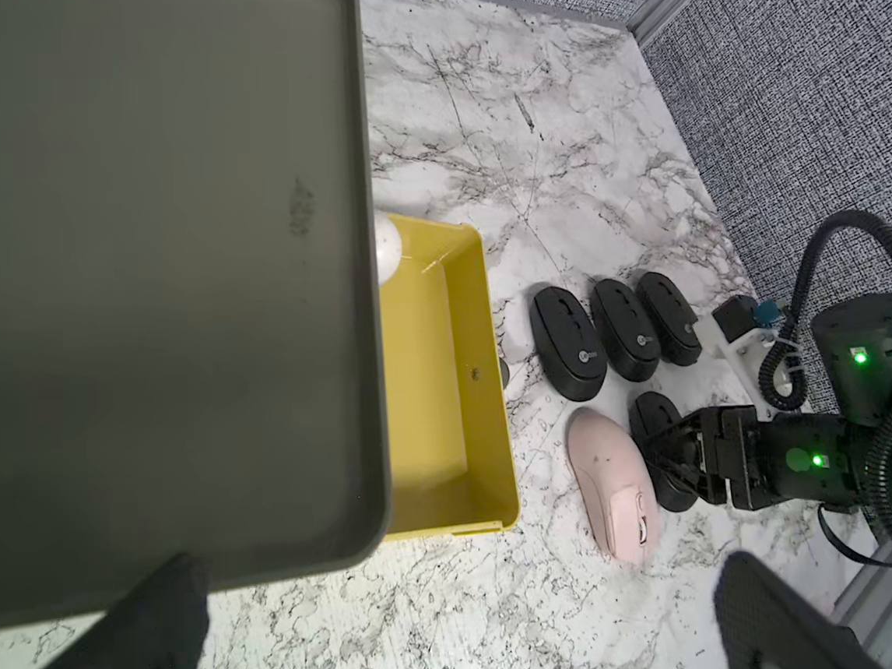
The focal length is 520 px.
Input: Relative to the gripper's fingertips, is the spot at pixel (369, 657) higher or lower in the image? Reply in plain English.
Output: The spot at pixel (369, 657) is lower in the image.
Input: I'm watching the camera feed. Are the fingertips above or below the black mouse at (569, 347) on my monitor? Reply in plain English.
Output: The fingertips appear below the black mouse at (569, 347) in the photo.
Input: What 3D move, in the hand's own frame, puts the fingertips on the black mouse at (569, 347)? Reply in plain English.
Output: The TCP reaches the black mouse at (569, 347) after a tool-frame translation of 10.2 cm to the right, 15.8 cm down and 30.2 cm forward.
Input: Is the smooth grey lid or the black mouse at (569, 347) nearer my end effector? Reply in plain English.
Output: The jaws are nearer to one of the smooth grey lid and the black mouse at (569, 347), namely the smooth grey lid.
